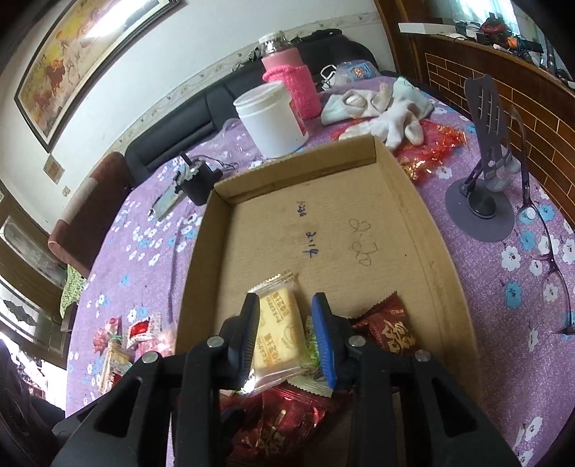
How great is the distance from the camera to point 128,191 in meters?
1.403

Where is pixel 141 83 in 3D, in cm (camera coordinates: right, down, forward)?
(-106.5, -116.5, 104.9)

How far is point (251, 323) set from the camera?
0.093 meters

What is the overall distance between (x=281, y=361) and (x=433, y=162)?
240mm

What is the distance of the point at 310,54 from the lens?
37.80 inches

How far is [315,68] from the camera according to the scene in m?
1.009

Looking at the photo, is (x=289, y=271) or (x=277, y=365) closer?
(x=277, y=365)

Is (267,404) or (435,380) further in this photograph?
(267,404)

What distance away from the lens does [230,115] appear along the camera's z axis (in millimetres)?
1139

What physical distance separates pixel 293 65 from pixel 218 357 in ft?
1.347

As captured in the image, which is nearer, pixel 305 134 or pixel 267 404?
pixel 267 404

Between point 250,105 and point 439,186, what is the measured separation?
25.6 cm

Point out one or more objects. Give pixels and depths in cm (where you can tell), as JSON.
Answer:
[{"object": "purple phone stand", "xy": [482, 180]}, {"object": "shallow cardboard tray", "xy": [413, 216], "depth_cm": 15.8}, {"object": "white jar", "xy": [270, 119], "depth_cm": 27.6}, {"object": "yellow biscuit packet", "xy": [280, 331], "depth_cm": 14.1}]

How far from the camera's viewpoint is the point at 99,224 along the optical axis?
111.5 cm

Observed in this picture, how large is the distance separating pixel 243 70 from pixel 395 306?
4.804 ft

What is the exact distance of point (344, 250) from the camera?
18.4 cm

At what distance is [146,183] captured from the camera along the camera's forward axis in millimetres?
593

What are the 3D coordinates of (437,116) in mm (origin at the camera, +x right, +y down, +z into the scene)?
(222, -182, 228)
